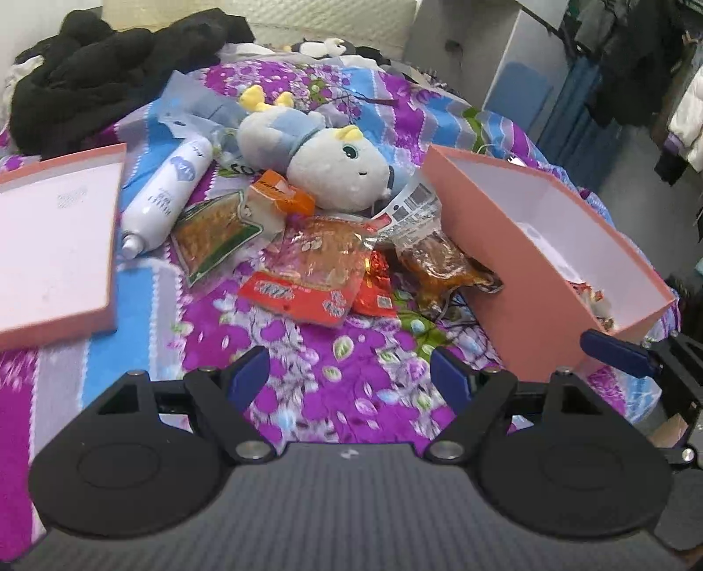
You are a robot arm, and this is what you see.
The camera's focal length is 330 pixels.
When you look at this picture and think about how far things are from the camera, which would you say is nearer, the spot at (447,529) or the spot at (351,36)? Tell me briefly. -> Should be the spot at (447,529).
Given the spot at (361,396) and the spot at (495,272), return the one farther from the camera. Answer in a sentence. -> I think the spot at (495,272).
Between the spot at (129,344) and the spot at (151,253), which is further from where the shot was taken? Answer in a sentence. -> I think the spot at (151,253).
Depth reading at the spot at (139,366)? Tell me briefly. -> 22.1 centimetres from the camera.
